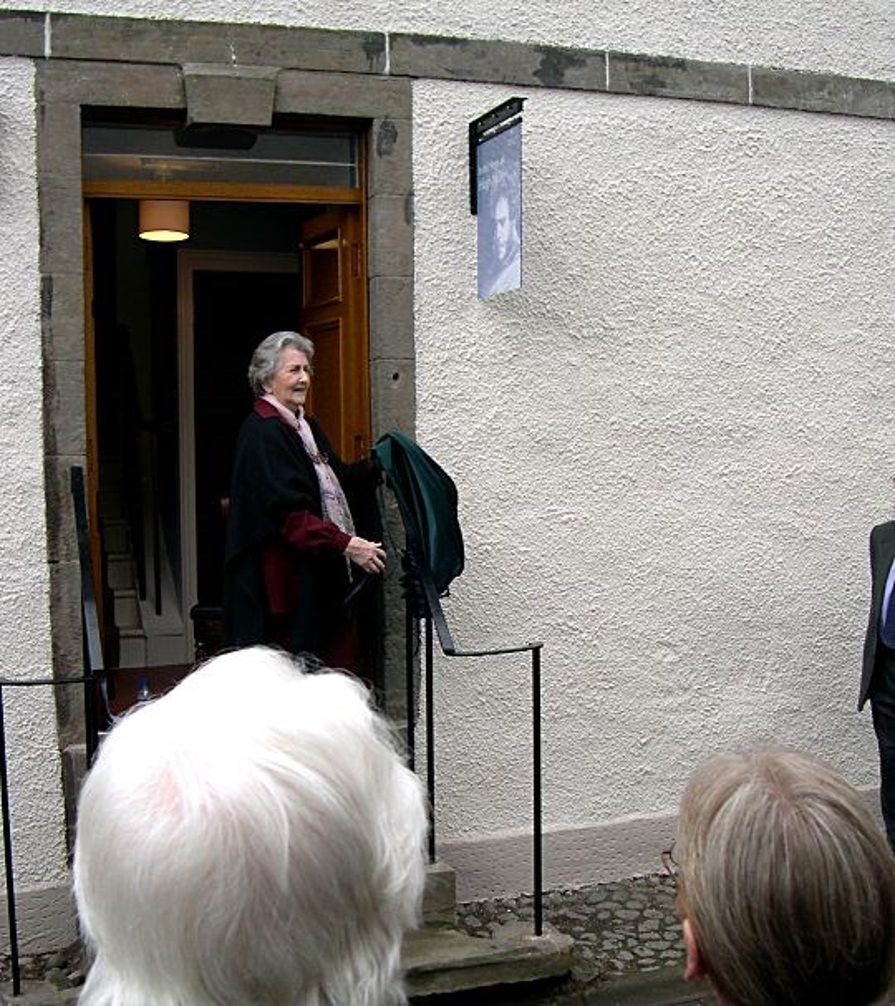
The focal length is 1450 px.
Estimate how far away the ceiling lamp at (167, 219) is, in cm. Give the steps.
Endpoints: (138, 221), (190, 221)
Real size ~ 25.7 cm
Size in pixels = 190 - 138 = 52 px
Depth = focal length * real size / size in pixels = 1450 * 25.7 / 52 = 716.6 cm
